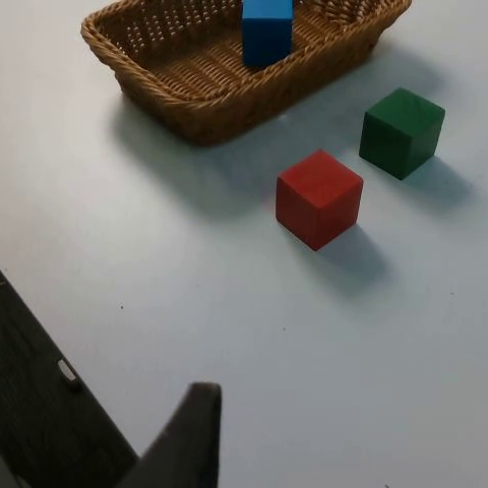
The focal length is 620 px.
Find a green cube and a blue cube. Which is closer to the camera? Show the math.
Green cube: at (403, 126), depth ≈ 51.8 cm
Blue cube: at (267, 19), depth ≈ 60.0 cm
Depths: 51.8 < 60.0
Answer: green cube
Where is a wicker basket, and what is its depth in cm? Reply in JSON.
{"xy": [172, 51], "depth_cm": 66.4}
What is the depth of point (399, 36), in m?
0.693
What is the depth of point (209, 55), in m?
0.658
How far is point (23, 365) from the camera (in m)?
1.293
